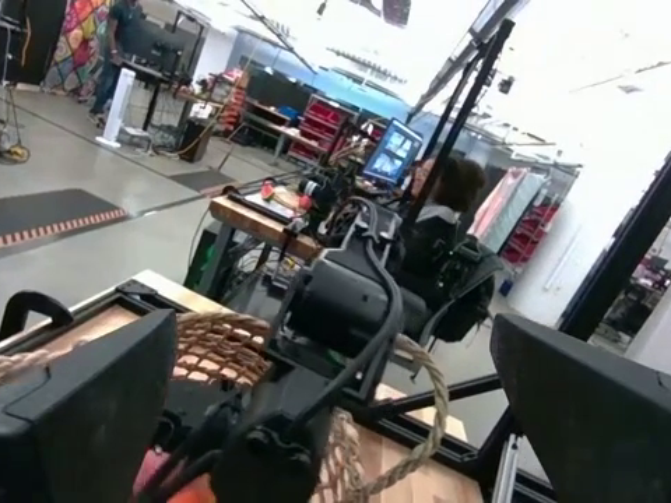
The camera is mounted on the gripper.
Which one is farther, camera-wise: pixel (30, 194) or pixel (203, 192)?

pixel (203, 192)

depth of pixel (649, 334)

approx. 3.19 meters

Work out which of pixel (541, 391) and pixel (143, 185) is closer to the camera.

pixel (541, 391)

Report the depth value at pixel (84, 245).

approx. 2.86 meters

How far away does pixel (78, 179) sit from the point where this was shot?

approx. 3.89 meters

